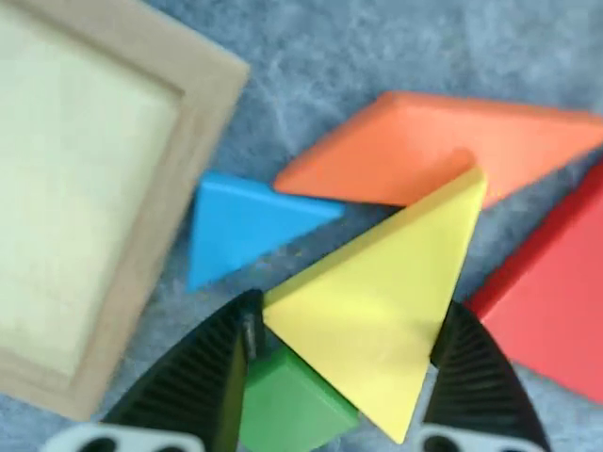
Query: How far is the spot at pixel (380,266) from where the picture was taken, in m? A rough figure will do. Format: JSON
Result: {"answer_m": 0.10}
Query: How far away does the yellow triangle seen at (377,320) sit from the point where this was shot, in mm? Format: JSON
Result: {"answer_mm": 106}
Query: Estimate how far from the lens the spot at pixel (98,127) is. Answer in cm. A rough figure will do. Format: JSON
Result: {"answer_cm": 10}
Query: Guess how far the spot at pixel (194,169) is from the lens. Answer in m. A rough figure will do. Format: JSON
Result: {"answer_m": 0.10}
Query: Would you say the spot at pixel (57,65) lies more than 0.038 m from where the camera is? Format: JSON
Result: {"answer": true}
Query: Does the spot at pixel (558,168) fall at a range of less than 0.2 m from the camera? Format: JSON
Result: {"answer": true}
